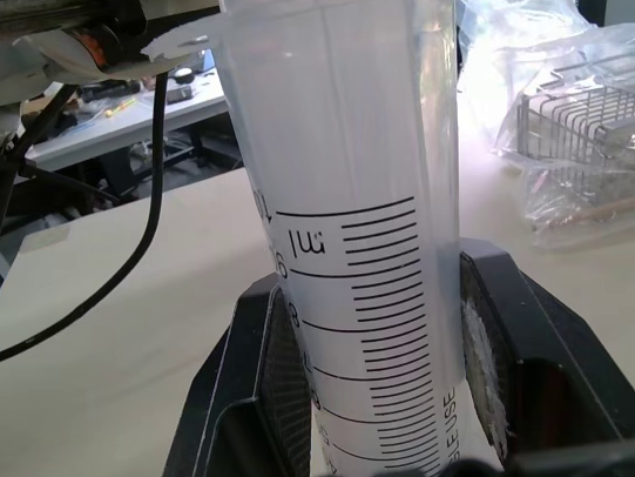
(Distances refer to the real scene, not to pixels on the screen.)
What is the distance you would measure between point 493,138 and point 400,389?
18.99 inches

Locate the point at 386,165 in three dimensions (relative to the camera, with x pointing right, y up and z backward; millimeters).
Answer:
(10, 10, -66)

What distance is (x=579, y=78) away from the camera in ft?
1.360

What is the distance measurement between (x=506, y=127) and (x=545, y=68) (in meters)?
0.066

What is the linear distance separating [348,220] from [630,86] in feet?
1.380

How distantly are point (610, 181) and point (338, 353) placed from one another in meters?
0.347

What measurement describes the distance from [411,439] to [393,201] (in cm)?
4.9

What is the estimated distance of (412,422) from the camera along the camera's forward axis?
3.37 inches

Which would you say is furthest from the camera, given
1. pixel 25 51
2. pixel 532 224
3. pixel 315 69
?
pixel 532 224

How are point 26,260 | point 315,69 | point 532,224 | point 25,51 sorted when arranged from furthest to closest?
1. point 26,260
2. point 532,224
3. point 25,51
4. point 315,69

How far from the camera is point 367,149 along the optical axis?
0.214 ft

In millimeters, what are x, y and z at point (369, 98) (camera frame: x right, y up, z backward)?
(7, 19, -63)

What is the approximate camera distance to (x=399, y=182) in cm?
6.7

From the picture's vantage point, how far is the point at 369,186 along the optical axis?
0.219ft

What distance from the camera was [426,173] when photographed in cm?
6.9

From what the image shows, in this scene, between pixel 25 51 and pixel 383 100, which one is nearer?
pixel 383 100

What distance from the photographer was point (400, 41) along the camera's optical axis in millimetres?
63

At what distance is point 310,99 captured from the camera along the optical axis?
0.064 meters

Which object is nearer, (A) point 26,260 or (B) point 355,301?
(B) point 355,301

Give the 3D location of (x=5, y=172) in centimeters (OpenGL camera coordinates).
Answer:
(-13.8, 2.9, -20.9)

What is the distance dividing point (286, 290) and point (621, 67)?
0.449m

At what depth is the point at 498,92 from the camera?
49.9 centimetres
